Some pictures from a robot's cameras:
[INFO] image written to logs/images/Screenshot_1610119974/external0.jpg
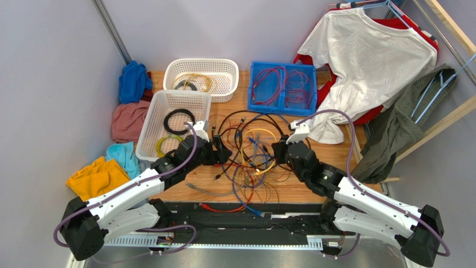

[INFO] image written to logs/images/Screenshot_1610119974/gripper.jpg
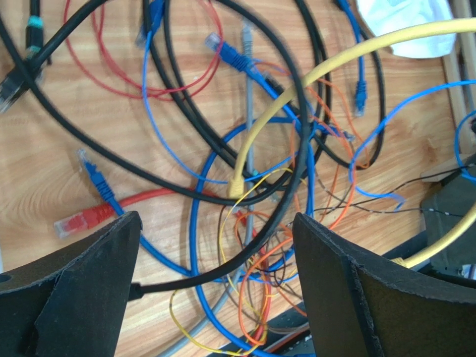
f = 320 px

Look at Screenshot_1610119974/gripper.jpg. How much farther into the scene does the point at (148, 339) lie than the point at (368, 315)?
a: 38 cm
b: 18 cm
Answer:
b
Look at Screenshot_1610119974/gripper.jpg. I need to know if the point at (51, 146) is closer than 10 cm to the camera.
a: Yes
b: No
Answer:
b
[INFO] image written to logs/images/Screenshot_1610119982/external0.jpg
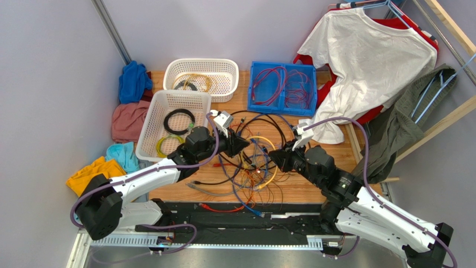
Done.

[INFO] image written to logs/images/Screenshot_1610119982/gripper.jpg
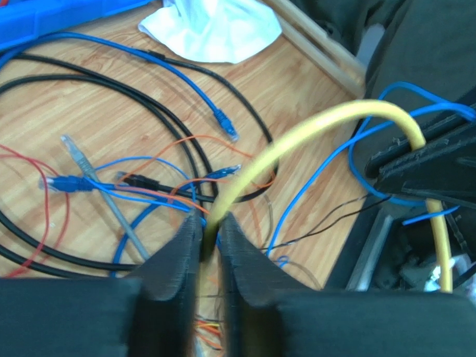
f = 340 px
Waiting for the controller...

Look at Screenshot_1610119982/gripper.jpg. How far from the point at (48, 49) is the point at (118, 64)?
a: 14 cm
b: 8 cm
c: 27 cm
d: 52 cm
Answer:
b
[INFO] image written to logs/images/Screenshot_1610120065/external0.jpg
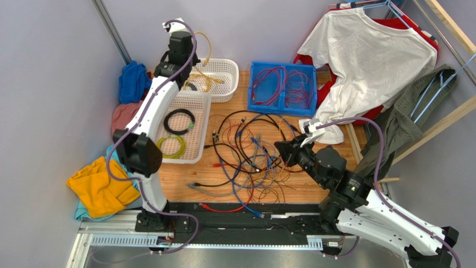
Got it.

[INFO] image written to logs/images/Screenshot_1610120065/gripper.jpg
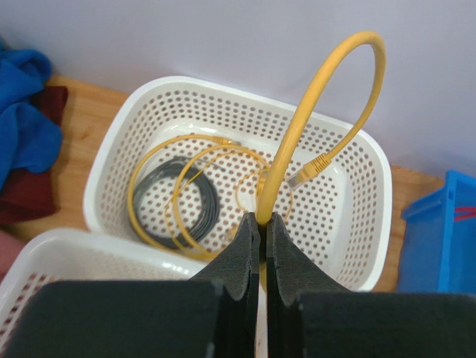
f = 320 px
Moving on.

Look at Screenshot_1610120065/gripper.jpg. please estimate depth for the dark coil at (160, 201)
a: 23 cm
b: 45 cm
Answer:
b
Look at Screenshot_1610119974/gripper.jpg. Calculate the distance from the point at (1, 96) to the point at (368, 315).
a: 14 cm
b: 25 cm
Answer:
b
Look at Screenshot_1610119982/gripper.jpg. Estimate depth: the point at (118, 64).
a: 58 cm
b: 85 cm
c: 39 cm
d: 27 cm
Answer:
c
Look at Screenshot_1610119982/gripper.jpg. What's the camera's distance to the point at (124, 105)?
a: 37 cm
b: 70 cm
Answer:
a
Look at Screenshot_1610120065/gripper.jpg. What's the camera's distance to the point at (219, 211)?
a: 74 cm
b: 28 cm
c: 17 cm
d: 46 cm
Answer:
d
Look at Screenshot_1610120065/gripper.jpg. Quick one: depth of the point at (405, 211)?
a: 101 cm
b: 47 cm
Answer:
b
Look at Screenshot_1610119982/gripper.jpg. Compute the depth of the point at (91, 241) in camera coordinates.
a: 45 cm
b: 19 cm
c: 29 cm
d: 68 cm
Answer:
c
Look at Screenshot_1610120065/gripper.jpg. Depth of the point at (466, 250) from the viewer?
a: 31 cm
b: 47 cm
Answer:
b
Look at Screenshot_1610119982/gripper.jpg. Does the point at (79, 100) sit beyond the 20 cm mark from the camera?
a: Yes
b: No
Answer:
a
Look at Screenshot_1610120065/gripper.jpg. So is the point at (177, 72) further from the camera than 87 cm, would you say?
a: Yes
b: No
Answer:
b
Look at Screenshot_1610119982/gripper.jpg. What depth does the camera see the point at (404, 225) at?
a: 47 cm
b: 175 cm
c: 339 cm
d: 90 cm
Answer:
a
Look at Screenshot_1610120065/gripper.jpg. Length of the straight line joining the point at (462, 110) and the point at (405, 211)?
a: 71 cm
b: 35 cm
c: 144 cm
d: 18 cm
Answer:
d
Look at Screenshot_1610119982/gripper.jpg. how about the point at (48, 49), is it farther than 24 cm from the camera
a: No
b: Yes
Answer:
b
